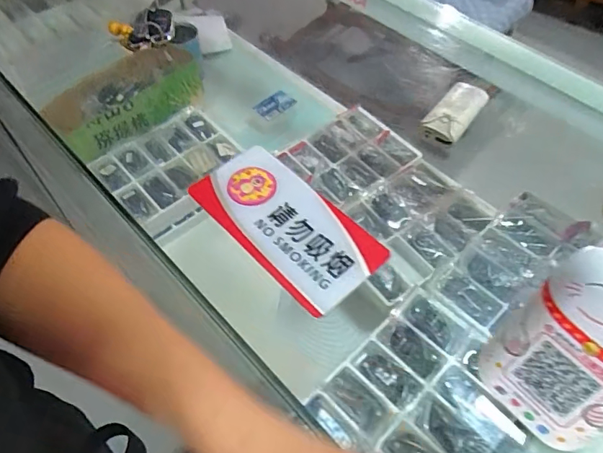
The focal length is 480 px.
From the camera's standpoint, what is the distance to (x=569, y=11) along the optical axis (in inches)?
82.26

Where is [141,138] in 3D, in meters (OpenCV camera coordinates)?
(-0.287, -0.157, 0.854)

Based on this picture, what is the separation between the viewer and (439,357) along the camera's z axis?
0.56 meters

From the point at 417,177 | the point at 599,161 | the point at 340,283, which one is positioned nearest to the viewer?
the point at 340,283

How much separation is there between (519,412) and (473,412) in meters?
0.17

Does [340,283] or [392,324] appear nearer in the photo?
[340,283]

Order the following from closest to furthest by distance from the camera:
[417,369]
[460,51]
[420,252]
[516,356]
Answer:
[516,356], [417,369], [460,51], [420,252]

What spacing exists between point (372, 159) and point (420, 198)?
5.12 inches

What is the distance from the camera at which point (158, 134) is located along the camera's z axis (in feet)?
2.83

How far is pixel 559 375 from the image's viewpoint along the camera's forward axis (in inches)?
13.39

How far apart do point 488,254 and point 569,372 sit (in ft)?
1.07

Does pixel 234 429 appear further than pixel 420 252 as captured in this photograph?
No

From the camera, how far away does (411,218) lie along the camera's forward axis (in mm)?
770

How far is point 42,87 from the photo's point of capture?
825mm

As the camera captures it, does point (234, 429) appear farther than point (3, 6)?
No

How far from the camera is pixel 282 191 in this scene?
1.639ft

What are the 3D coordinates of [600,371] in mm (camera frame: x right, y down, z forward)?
(196, 95, 319)

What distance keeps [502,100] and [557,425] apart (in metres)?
1.69

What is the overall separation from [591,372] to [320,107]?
74.0cm

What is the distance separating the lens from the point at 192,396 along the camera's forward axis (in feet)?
0.75

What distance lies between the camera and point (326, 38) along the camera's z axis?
1763 mm

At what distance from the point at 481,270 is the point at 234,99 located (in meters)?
0.61

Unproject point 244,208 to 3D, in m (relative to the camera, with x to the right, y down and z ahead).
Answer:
(-0.058, -0.018, 0.489)
